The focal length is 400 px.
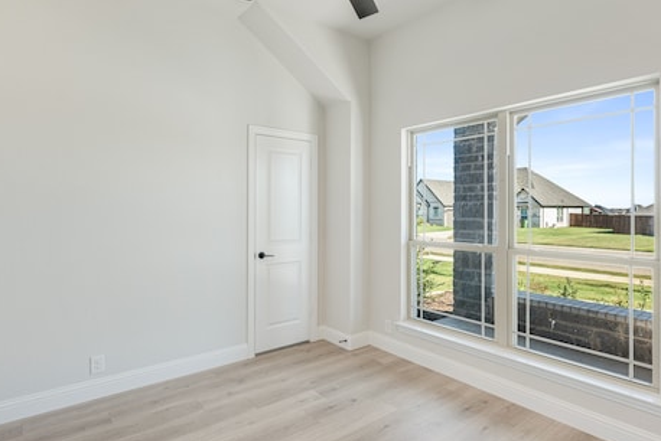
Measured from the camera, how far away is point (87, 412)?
2764mm

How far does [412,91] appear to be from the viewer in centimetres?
367

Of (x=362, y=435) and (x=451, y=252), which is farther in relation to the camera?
(x=451, y=252)

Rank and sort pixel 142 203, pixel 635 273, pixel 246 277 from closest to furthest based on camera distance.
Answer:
pixel 635 273, pixel 142 203, pixel 246 277

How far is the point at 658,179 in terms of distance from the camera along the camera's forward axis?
7.47 feet

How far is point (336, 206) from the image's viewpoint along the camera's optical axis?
13.5 feet

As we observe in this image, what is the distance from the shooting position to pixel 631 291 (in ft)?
8.22

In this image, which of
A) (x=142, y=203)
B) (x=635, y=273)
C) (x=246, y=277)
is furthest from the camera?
(x=246, y=277)

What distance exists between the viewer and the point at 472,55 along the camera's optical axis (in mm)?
3154

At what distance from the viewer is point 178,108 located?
10.7 feet

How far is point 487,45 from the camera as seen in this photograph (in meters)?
3.05

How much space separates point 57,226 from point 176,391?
1.48 m

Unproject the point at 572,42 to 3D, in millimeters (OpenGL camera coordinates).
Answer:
(1561, 1154, -2578)

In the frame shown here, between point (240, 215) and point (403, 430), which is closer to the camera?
point (403, 430)

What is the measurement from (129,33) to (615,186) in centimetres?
359

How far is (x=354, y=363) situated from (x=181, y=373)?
1478 millimetres

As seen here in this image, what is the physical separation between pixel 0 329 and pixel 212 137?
6.58ft

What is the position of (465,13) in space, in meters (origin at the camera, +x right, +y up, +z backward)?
(1.08, 1.67, -3.19)

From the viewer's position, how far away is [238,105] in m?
3.60

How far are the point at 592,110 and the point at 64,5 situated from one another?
369cm

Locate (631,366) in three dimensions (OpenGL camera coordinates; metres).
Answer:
(1.85, -0.90, -2.50)

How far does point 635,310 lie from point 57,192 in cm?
385

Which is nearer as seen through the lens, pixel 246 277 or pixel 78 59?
pixel 78 59
